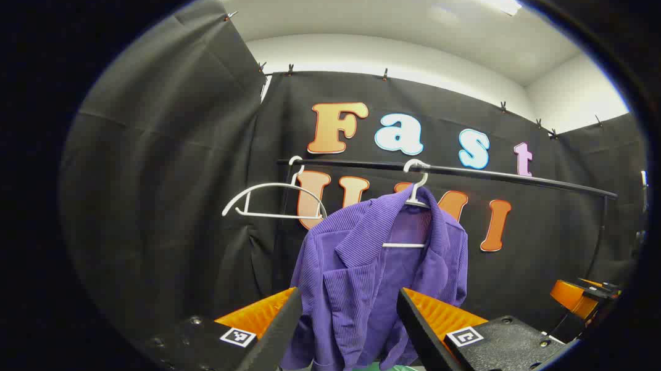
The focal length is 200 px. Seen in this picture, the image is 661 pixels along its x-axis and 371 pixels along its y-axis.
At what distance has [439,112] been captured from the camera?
844 millimetres

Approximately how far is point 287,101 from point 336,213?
2.981ft

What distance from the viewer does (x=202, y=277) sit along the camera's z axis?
606 mm

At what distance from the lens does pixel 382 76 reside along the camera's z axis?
94.3 centimetres

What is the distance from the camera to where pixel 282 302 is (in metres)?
0.110

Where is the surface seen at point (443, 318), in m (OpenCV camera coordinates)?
(0.062, 0.085, 0.073)

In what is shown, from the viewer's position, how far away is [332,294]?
290mm

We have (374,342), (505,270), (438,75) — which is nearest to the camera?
(374,342)

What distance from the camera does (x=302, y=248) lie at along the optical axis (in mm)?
324

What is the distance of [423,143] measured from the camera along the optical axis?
0.834 meters

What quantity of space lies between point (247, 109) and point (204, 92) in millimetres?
347

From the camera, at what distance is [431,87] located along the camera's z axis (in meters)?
0.879

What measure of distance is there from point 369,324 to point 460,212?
0.693 m

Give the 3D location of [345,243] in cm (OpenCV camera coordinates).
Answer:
(2.4, 10.8, 31.1)

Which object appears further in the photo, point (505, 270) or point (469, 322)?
point (505, 270)

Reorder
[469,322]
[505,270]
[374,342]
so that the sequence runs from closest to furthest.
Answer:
1. [469,322]
2. [374,342]
3. [505,270]

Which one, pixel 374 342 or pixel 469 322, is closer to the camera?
pixel 469 322

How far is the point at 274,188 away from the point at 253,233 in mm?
282

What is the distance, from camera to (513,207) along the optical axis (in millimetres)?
699

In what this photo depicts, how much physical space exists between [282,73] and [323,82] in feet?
0.962

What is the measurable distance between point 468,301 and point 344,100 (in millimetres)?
1369

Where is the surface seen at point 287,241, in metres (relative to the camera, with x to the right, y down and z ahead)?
(-0.211, 0.298, 0.893)
